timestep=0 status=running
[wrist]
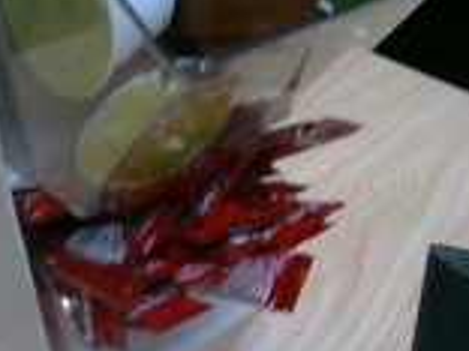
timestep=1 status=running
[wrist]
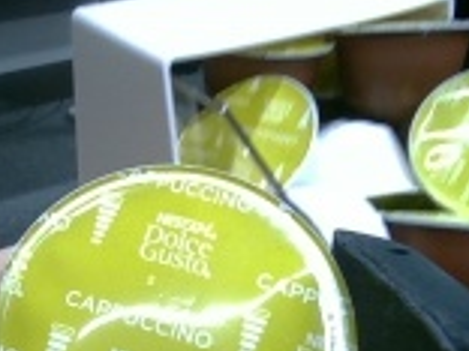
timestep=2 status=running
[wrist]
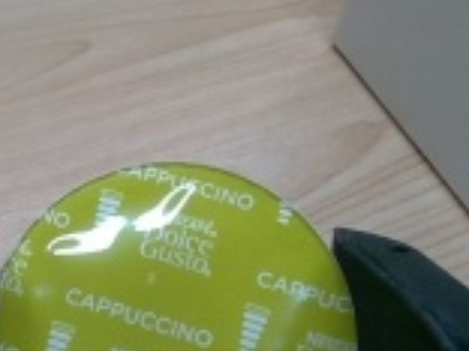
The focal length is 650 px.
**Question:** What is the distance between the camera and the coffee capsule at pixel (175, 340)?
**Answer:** 8.5 cm

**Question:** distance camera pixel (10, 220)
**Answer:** 15.9 cm

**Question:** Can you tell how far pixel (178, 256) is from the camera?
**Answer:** 8.9 cm

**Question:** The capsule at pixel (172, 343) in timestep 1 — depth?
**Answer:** 8.5 cm

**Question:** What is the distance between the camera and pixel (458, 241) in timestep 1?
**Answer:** 19.6 cm

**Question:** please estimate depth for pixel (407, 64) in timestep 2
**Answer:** 19.5 cm

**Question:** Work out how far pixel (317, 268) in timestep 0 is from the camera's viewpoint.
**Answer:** 40.2 cm

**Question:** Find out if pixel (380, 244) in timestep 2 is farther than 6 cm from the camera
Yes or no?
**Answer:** Yes

